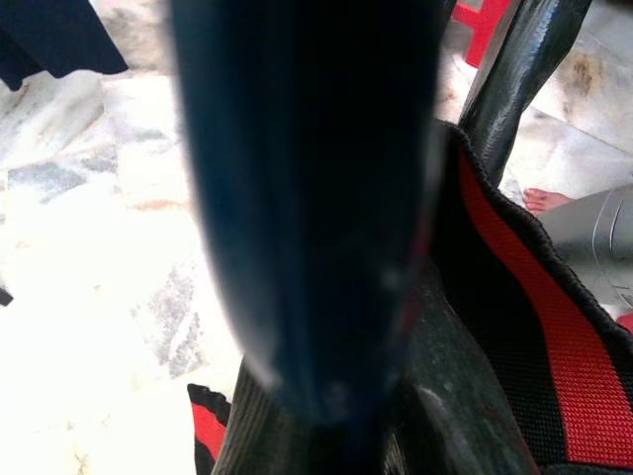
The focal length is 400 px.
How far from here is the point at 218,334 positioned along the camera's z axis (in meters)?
0.821

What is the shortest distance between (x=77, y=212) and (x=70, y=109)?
0.306m

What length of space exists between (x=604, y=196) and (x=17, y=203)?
1144mm

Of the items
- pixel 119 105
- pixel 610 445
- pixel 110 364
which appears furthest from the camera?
pixel 119 105

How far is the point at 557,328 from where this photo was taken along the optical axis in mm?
79

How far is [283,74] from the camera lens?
72 millimetres

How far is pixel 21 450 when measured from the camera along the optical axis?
0.769 m

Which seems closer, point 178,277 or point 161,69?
point 178,277

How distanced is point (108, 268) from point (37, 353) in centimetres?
21.7

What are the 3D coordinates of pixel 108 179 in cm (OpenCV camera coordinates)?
(-50.6, -13.9, 96.2)

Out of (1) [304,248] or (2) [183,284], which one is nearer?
(1) [304,248]

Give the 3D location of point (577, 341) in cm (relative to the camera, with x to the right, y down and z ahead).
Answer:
(5.1, 2.1, 7.8)

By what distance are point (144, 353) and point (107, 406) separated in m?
0.117

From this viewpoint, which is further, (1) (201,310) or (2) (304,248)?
(1) (201,310)

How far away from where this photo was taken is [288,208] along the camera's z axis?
78 mm

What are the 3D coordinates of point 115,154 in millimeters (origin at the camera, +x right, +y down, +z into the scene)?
(-502, -203, 985)

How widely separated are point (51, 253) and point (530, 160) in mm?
1180

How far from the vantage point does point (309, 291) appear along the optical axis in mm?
79

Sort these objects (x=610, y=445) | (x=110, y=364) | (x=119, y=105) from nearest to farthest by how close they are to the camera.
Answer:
1. (x=610, y=445)
2. (x=110, y=364)
3. (x=119, y=105)

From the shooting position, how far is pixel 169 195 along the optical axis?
0.939 metres

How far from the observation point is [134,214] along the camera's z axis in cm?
92.7

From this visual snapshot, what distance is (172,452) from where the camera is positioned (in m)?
0.752

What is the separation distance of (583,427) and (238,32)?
0.095 m
